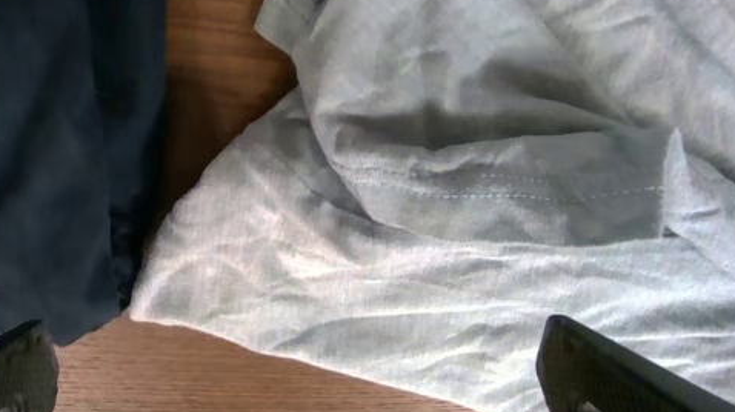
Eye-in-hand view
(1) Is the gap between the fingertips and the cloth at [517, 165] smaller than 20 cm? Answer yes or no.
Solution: yes
